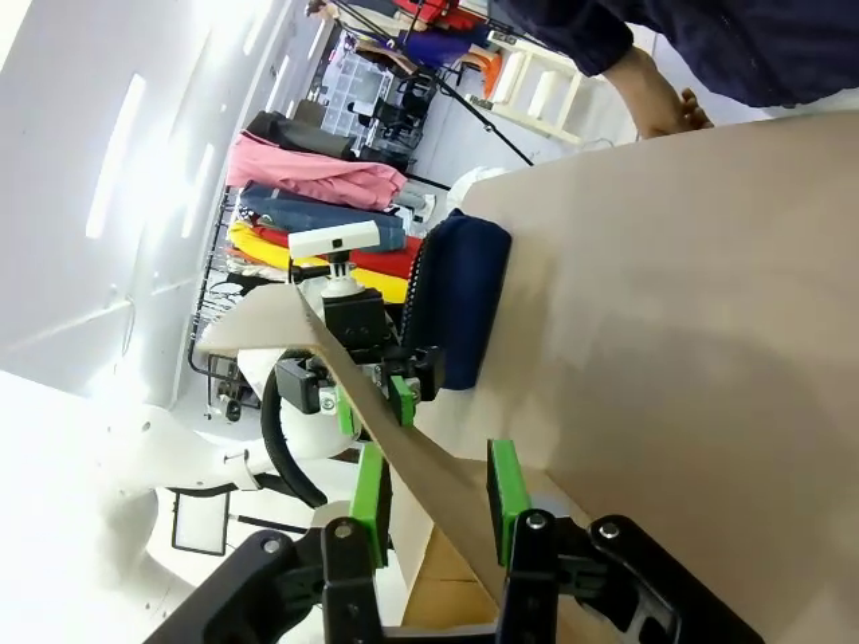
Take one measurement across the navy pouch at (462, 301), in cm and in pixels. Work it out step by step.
Physical size ≈ 10.8 cm
Edge pixels: (408, 287), (496, 310)
Size in the image = √((496 − 408)² + (310 − 287)²) = 91 px
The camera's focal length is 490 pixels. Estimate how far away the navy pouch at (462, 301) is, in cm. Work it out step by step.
Depth = focal length × physical size ÷ size in the image = 490 × 10.8 ÷ 91 = 58.2 cm
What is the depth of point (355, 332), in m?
0.391
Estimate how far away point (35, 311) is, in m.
2.105
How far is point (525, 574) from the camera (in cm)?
8.7
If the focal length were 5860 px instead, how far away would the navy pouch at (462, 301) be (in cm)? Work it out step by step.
Depth = focal length × physical size ÷ size in the image = 5860 × 10.8 ÷ 91 = 695.5 cm
